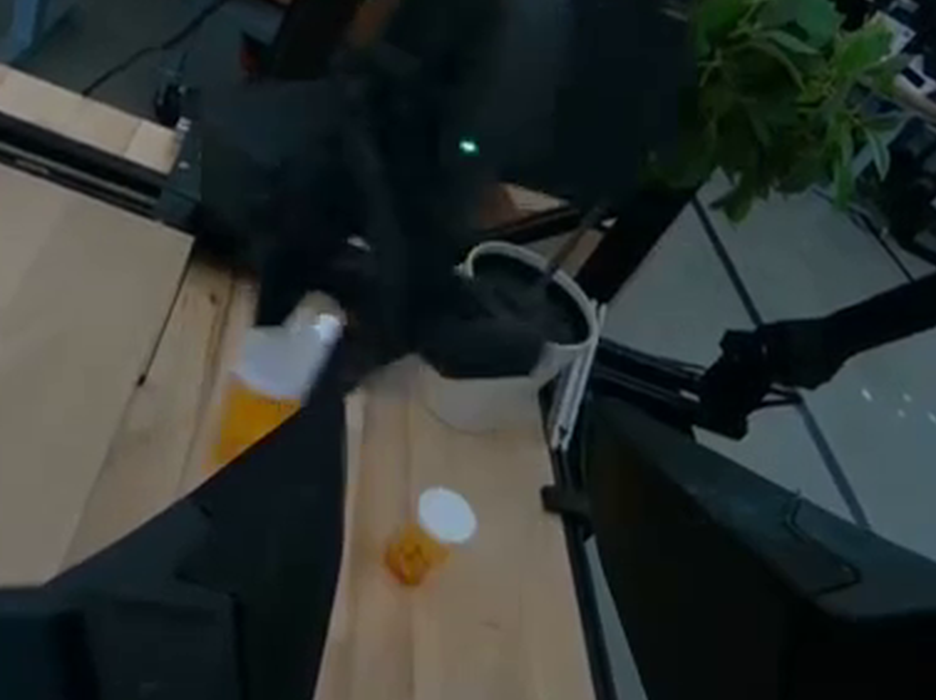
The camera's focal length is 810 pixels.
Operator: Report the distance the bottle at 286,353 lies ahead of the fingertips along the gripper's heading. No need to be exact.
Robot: around 24 cm
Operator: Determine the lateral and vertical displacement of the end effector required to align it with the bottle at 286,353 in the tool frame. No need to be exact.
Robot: left by 6 cm, down by 9 cm
